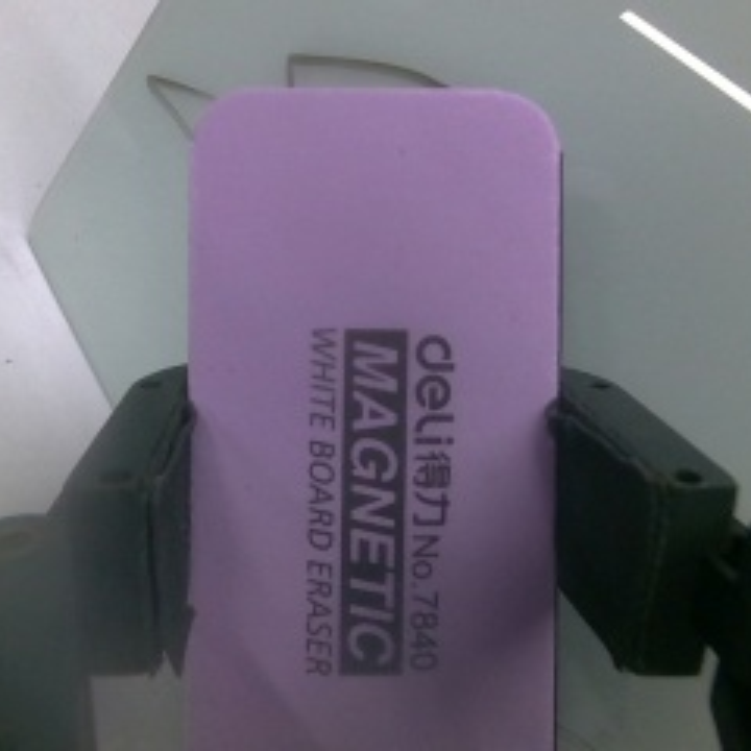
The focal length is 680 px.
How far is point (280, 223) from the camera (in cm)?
8.0
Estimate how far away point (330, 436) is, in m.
0.078
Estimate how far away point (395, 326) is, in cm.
7.8
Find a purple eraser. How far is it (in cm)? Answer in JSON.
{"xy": [377, 195], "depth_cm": 7.9}
